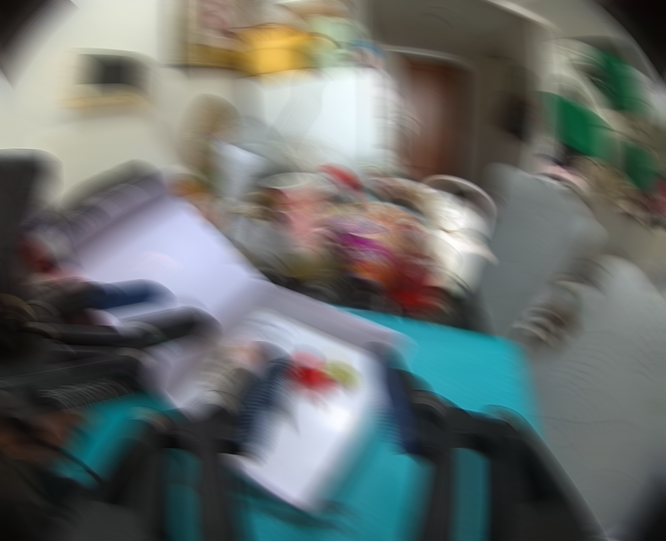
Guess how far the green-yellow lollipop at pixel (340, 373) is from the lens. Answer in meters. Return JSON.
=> {"value_m": 0.288}
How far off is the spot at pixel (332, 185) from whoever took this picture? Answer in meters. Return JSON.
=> {"value_m": 0.662}
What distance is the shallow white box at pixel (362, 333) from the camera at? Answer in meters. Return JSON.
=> {"value_m": 0.322}
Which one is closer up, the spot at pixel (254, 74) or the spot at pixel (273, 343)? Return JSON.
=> {"value": "spot at pixel (273, 343)"}
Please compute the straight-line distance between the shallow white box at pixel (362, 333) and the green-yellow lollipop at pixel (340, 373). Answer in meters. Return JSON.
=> {"value_m": 0.061}
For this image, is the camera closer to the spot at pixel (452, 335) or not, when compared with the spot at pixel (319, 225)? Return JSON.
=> {"value": true}
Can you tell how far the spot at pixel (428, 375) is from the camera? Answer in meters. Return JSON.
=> {"value_m": 0.302}
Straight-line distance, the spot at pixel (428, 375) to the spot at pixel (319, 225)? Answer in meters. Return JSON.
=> {"value_m": 0.298}
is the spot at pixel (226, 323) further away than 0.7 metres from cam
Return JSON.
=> {"value": false}
